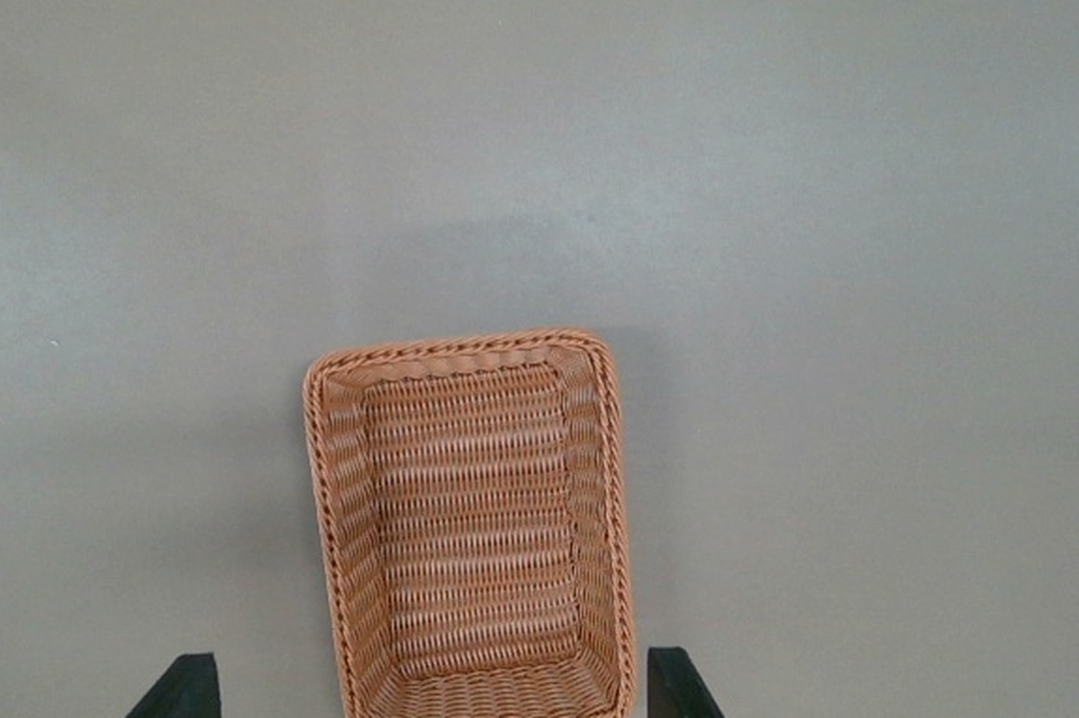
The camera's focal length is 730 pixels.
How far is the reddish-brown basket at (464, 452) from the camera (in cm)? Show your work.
Actual size: about 24.1 cm
Edge pixels: (325, 553), (624, 526)
Size in the image = sqrt((624 - 325)^2 + (553 - 526)^2) = 300 px
Distance from the camera = focal length * actual size / size in the image = 730 * 24.1 / 300 = 58.6 cm
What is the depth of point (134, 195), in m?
0.604
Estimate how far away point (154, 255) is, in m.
0.611
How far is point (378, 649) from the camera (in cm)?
63.3
